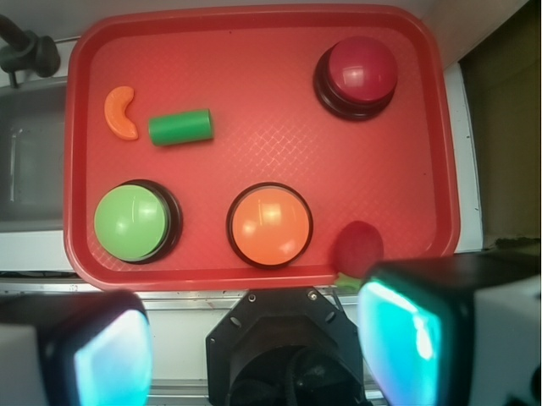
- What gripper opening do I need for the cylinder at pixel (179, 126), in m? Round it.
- About 0.03 m.
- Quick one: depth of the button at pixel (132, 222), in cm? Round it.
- About 26 cm.
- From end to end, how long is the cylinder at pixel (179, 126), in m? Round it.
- About 0.06 m.
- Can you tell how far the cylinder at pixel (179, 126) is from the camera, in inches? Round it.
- About 11 in.
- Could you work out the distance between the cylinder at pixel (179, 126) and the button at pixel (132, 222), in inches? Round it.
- About 4 in.
